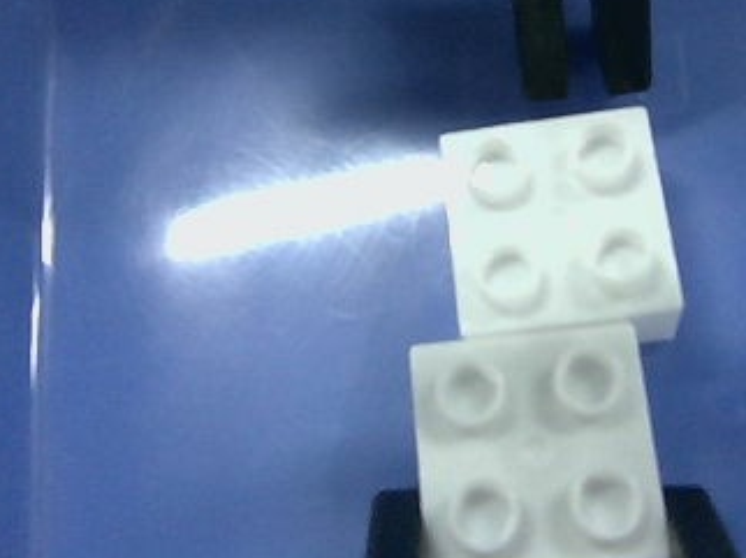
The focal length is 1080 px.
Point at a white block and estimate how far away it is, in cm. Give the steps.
Pixel: (540, 487)
Endpoints: (419, 467), (652, 442)
Apparent size = sqrt((652 - 419)^2 + (467 - 442)^2) = 234 px
Actual size: about 3.0 cm
Distance from the camera = focal length * actual size / apparent size = 1080 * 3.0 / 234 = 13.8 cm
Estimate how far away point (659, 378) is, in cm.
16.4
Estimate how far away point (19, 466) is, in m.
0.165
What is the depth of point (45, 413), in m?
0.171
